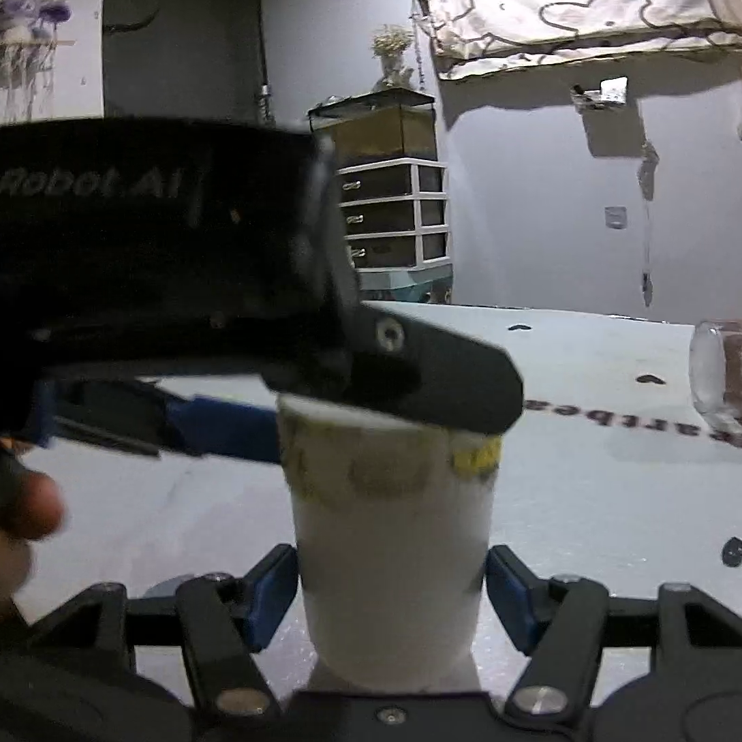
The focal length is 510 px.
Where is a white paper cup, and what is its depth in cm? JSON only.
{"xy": [390, 500], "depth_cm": 10.7}
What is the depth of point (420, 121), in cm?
114.4
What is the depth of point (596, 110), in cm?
97.4
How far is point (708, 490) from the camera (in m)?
0.25
